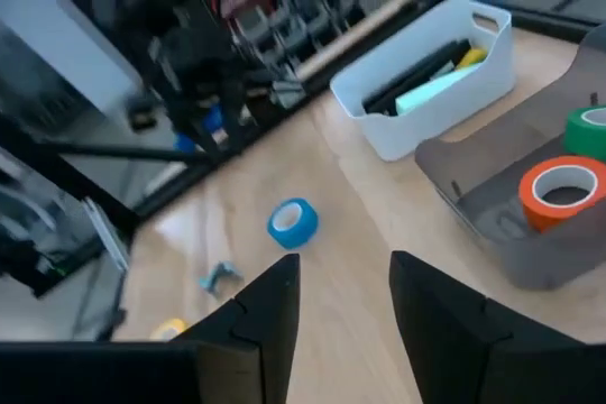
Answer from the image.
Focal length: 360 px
The straight-line distance between the gripper tips and the orange roll at (578, 172) is 27.3 cm.
